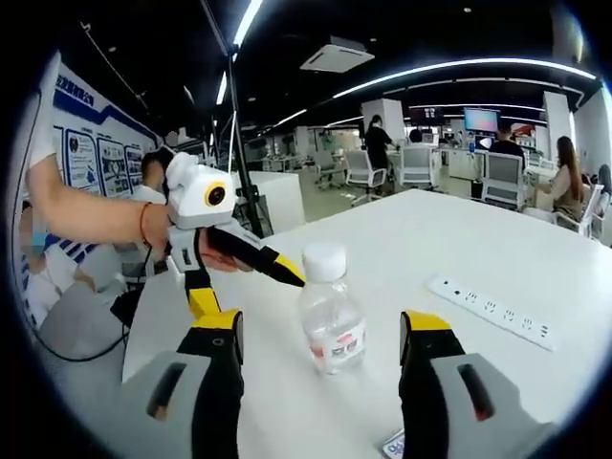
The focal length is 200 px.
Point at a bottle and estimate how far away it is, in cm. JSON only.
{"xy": [332, 319], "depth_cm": 13.7}
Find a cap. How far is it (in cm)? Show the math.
Location: (323, 258)
Opposite edges: (303, 262), (345, 262)
Size in pixels = 345 - 303 = 42 px
Real size ≈ 3.0 cm
Depth = focal length × real size / size in pixels = 200 × 3.0 / 42 = 14.3 cm
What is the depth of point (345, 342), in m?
0.141
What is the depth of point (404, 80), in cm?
402.0
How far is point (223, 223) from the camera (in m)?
0.224
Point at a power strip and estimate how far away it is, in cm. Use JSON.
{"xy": [481, 310], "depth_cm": 22.0}
